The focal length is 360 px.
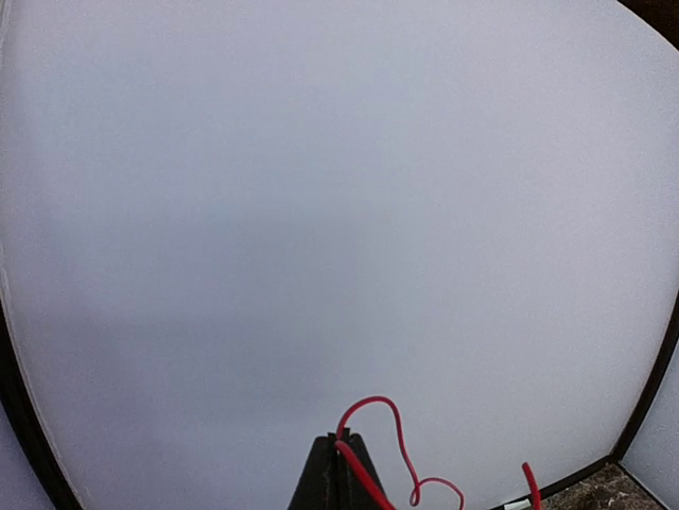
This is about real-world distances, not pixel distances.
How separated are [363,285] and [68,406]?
1.286 ft

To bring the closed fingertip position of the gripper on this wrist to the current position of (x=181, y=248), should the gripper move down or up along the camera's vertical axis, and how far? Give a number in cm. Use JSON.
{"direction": "up", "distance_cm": 6.2}

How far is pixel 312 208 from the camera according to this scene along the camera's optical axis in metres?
0.349

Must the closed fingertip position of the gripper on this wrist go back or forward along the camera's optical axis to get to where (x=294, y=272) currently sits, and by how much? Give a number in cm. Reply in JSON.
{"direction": "forward", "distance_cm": 26.9}

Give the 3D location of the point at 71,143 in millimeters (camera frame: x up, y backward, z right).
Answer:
(108, -279, -250)

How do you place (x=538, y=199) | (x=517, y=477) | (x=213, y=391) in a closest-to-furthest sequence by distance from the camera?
(x=213, y=391), (x=538, y=199), (x=517, y=477)

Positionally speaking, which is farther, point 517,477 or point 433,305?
point 517,477

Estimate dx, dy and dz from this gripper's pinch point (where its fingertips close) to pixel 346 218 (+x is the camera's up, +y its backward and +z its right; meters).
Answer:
(0.092, -0.266, 0.013)

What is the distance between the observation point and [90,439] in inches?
14.13

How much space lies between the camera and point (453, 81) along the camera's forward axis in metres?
0.342

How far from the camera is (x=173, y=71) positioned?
28.4 cm

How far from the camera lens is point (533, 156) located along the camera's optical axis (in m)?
0.386

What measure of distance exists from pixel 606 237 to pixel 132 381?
680 millimetres

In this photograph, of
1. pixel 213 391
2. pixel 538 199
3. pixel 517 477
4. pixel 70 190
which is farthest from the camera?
pixel 517 477

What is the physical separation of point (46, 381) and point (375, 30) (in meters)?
0.540

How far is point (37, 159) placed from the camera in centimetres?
27.3

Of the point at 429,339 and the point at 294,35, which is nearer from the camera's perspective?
the point at 294,35

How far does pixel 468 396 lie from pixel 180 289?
39.8cm

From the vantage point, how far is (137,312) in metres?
0.336

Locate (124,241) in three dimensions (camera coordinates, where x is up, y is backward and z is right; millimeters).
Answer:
(14, -316, -201)

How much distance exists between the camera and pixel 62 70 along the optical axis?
25.5 centimetres

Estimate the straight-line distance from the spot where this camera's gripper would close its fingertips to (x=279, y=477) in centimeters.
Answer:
42.3

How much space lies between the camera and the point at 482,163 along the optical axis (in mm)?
373

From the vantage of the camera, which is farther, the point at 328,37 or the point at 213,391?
the point at 213,391

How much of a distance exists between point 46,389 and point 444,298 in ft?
1.639

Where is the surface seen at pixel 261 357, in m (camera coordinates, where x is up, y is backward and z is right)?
(-0.109, -0.378, -0.074)

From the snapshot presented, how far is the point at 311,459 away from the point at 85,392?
0.406 metres
